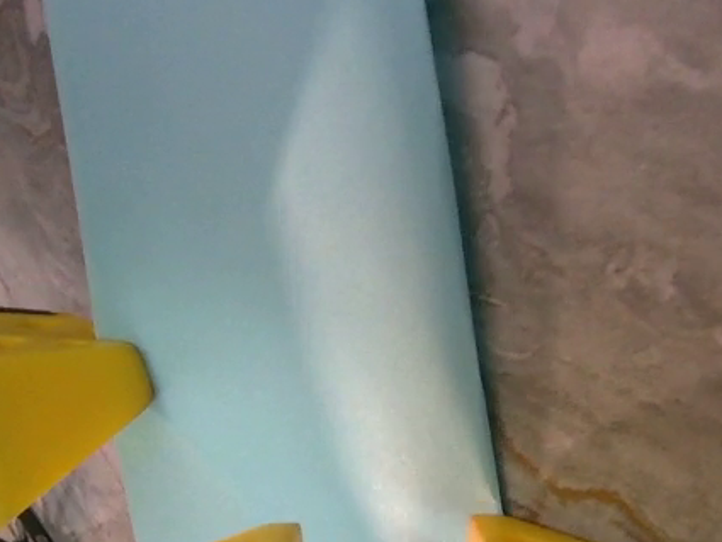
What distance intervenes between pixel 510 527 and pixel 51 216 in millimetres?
207

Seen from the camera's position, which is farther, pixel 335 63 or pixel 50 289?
pixel 50 289

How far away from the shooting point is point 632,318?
68 millimetres

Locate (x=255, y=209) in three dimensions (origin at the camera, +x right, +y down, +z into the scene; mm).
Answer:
(-17, -10, 110)

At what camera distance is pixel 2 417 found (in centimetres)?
12.7

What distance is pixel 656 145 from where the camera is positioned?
6.2 centimetres

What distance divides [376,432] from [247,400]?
34 millimetres

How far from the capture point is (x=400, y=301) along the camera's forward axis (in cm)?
9.2

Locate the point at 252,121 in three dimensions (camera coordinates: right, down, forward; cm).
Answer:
(-1.7, -2.3, 10.5)

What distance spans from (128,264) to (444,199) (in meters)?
0.086

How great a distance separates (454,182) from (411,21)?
20 millimetres

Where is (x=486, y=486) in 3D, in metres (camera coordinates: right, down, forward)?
(0.017, 0.030, 0.090)

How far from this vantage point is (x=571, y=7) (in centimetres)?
6.5

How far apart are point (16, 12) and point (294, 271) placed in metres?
0.161

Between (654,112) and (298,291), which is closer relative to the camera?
(654,112)

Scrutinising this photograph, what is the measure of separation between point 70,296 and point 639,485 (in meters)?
0.222

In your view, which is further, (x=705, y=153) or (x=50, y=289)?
(x=50, y=289)

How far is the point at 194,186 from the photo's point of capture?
121 millimetres

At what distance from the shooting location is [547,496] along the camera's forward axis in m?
0.083

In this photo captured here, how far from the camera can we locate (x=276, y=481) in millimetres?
126

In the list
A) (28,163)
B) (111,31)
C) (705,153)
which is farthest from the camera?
(28,163)

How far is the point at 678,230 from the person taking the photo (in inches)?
2.44

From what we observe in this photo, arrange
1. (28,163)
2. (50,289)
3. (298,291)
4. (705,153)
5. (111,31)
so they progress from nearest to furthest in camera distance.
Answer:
(705,153) → (298,291) → (111,31) → (28,163) → (50,289)
